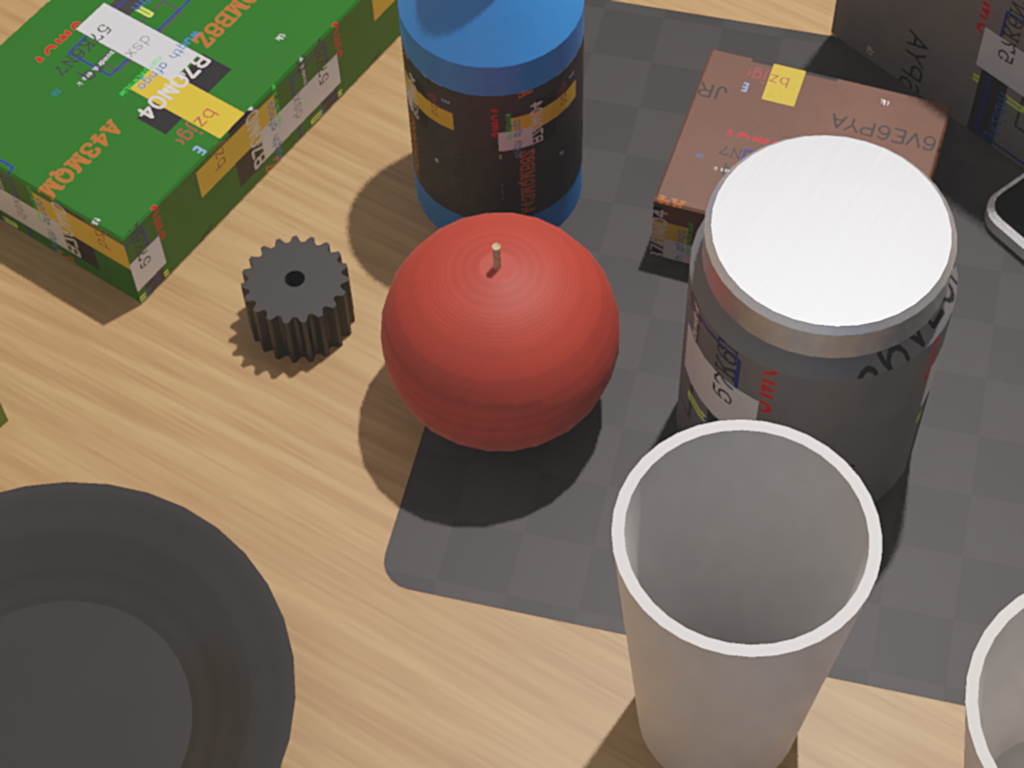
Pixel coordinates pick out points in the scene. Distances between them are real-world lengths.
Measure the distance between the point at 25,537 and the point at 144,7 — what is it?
204mm

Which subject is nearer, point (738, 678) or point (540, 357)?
point (738, 678)

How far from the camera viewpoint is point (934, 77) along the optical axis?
70.9 centimetres

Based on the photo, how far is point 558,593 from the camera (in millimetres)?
615

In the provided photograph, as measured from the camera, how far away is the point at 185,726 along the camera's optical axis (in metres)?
0.59

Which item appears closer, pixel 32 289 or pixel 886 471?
pixel 886 471

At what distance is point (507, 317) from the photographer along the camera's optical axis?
1.940 ft

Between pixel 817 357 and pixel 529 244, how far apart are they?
10.2 centimetres

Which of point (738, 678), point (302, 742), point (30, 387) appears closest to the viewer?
point (738, 678)

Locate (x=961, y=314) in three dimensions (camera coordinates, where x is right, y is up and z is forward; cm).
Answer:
(15.2, 2.3, 67.0)

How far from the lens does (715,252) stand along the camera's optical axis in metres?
0.55

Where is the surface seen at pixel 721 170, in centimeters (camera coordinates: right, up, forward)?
(7.0, 7.2, 66.7)

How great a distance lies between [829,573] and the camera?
0.54 metres

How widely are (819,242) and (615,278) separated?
13.7 centimetres

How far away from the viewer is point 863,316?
0.54 meters

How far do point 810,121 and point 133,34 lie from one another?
239 mm

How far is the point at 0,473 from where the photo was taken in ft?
2.11
